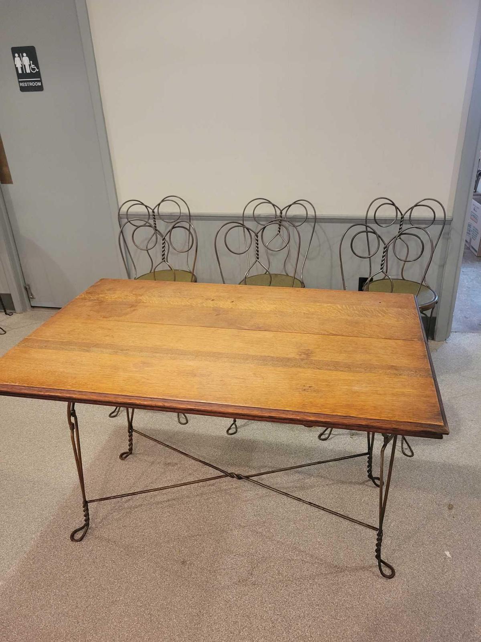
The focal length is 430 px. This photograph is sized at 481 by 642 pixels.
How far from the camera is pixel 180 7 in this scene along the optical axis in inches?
98.9

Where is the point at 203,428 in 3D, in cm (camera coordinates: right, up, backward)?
(-20, -57, -231)

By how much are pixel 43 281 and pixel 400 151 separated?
2.83 metres

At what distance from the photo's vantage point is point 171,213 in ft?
9.82

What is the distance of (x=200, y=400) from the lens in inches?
48.1

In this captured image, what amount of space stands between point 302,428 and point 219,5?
2408mm

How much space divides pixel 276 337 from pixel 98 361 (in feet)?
2.03

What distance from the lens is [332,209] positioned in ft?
9.21

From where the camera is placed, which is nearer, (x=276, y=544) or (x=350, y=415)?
(x=350, y=415)

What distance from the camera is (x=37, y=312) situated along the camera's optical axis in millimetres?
3639

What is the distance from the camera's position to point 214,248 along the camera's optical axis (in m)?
3.06

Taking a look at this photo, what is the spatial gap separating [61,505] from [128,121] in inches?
91.1

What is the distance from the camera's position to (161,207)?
303 centimetres

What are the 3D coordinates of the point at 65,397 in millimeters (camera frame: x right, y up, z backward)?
(-517, -226, -1279)

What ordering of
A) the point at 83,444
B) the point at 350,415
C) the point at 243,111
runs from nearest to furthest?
the point at 350,415 → the point at 83,444 → the point at 243,111

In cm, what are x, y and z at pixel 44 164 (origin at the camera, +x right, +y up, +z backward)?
(-141, 113, -312)

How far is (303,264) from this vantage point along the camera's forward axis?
2.97 meters

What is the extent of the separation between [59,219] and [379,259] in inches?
92.6

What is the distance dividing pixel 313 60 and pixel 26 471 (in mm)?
2671

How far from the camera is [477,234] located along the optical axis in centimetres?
485

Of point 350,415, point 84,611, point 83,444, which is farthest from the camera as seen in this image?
point 83,444

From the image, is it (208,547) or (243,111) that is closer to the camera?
(208,547)

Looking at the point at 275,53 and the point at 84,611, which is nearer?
the point at 84,611
